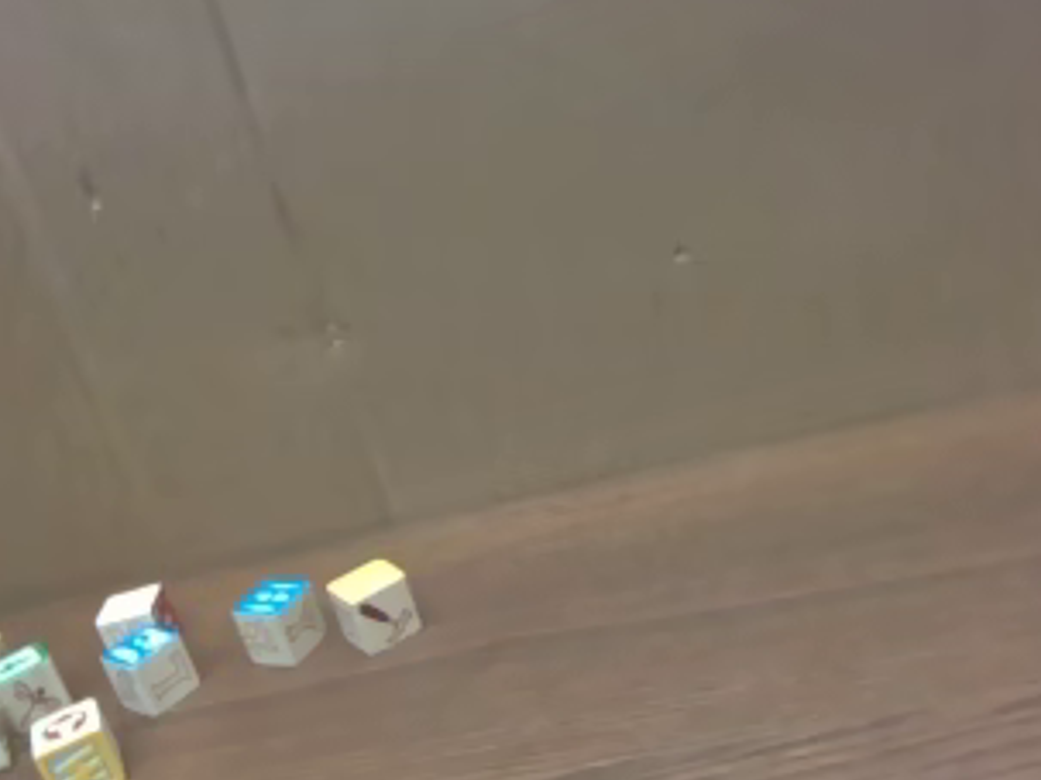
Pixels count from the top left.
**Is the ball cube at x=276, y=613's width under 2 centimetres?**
no

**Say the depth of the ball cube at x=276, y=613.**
roughly 20.7 inches

